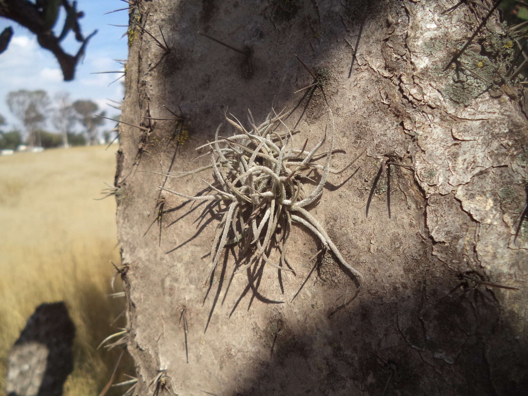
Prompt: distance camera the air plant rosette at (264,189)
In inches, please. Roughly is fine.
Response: 6 inches.

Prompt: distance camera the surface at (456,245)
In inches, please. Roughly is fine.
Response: 5 inches.

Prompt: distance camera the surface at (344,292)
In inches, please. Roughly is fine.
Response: 6 inches.

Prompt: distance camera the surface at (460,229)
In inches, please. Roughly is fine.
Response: 5 inches.

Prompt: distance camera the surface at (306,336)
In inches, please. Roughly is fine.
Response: 6 inches.

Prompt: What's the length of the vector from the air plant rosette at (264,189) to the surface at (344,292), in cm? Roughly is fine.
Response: 6 centimeters.

